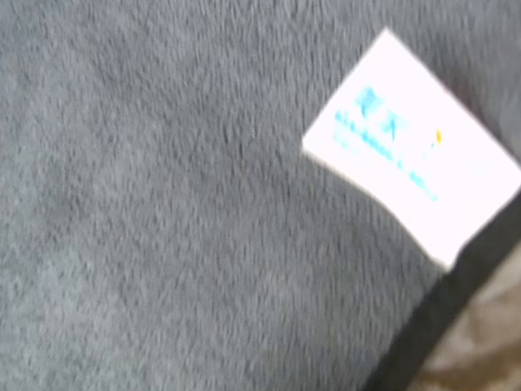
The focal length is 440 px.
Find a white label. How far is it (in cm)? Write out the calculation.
Pixel: (415, 146)
Edges: (340, 85), (492, 218)
Size in pixels = sqrt((492 - 340)**2 + (218 - 85)**2) = 202 px
True size ~ 4.8 cm
Distance = focal length * true size / size in pixels = 440 * 4.8 / 202 = 10.5 cm
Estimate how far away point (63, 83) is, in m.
0.140
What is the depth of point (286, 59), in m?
0.116
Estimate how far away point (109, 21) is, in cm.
13.4
